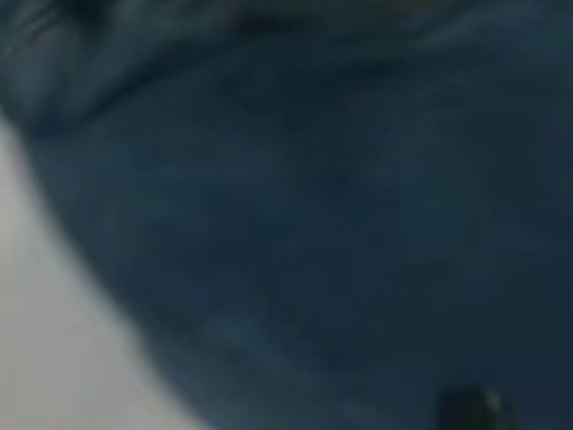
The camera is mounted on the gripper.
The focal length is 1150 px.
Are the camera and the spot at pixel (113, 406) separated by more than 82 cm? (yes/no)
no
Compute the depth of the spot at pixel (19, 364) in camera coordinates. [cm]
35.9 cm
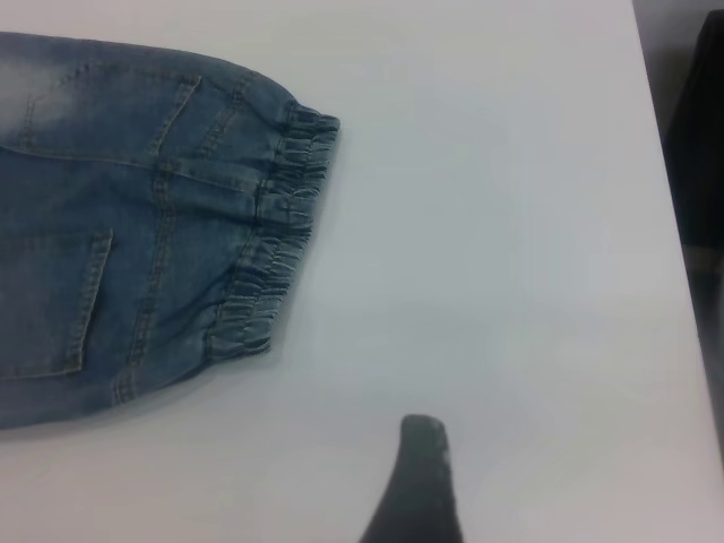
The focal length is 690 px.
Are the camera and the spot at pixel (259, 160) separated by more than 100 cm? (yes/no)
no
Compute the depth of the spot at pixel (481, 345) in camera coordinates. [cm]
45.3 cm
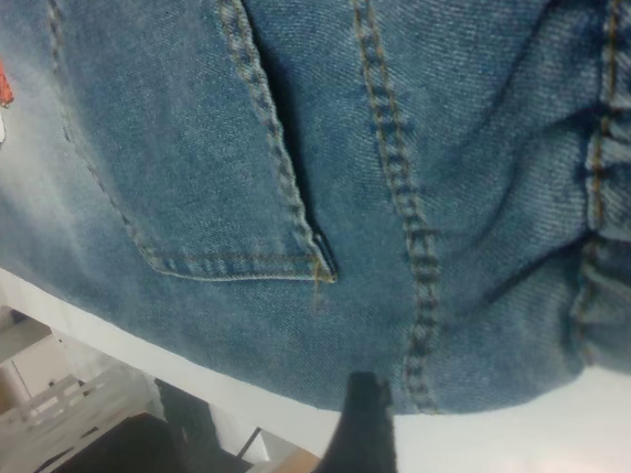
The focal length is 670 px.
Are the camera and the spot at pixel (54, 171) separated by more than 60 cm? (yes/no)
no
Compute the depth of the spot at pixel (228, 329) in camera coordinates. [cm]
26.5 cm
